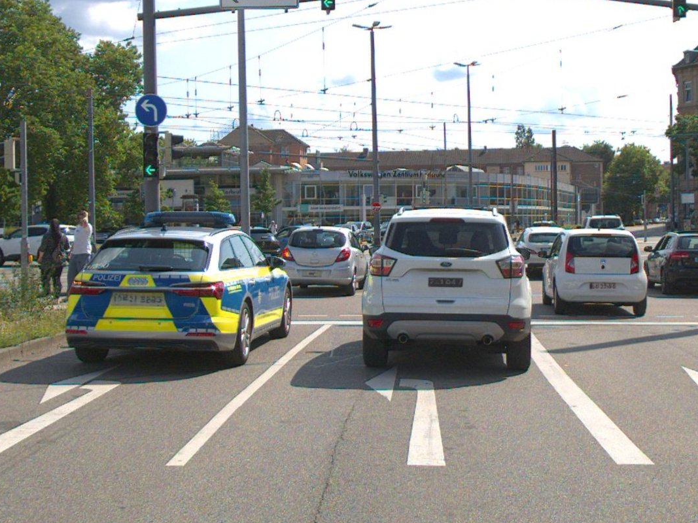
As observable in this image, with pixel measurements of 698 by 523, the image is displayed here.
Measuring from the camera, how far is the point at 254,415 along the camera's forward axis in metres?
8.57

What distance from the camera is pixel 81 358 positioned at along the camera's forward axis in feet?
36.2

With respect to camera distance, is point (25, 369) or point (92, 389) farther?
point (25, 369)

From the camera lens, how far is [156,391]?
1006 cm

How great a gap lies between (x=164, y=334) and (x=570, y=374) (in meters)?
4.20

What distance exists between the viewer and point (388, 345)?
37.8 ft

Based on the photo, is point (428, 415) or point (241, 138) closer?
point (428, 415)

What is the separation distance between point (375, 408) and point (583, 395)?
207 cm

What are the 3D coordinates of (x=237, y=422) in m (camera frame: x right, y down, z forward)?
(-0.86, 1.19, 8.30)

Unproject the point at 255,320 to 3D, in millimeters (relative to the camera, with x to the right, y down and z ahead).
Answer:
(-1055, 632, 12033)

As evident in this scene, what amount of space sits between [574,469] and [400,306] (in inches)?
158

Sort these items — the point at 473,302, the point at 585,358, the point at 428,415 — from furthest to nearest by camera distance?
the point at 585,358 > the point at 473,302 > the point at 428,415

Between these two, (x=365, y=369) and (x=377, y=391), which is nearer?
(x=377, y=391)

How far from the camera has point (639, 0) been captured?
20532 millimetres

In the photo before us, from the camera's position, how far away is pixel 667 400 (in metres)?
9.36

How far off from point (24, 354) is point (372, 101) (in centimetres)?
5760

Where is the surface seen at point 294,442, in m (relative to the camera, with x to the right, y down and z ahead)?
(-0.39, 1.22, 7.56)

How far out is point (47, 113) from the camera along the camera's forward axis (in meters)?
79.4

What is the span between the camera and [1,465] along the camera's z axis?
6785 mm

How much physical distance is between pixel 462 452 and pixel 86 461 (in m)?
2.48

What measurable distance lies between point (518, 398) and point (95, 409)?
3646mm

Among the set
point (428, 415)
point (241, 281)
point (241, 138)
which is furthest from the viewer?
point (241, 138)

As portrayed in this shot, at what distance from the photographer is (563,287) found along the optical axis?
18189 millimetres
